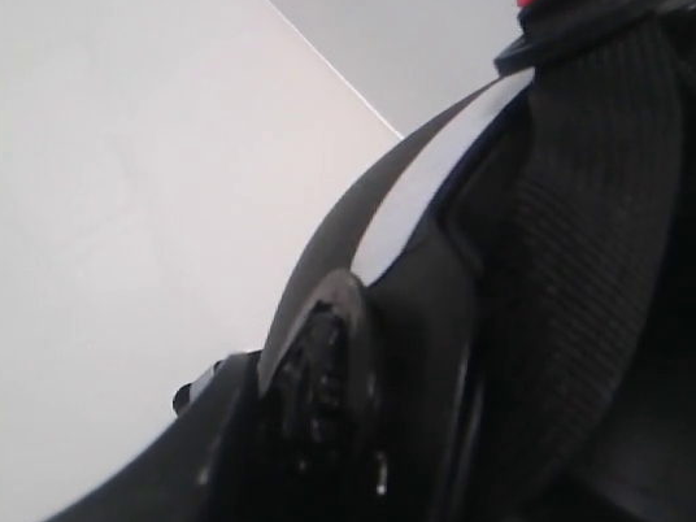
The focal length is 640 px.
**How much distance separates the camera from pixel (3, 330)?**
71.0 cm

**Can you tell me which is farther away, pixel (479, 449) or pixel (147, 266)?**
pixel (147, 266)

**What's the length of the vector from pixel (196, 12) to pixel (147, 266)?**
36.4 cm

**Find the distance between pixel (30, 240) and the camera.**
74.1 cm

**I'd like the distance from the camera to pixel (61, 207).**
75.5 cm

